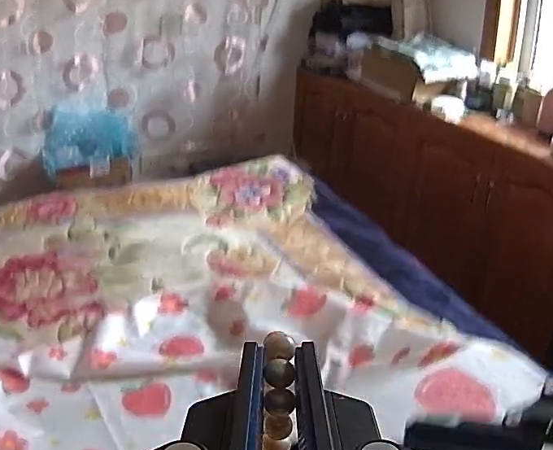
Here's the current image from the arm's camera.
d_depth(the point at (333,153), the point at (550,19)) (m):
0.47
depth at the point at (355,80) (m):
2.02
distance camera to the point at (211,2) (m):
1.93
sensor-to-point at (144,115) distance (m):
2.03
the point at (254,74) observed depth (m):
2.17
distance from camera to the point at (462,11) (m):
1.88
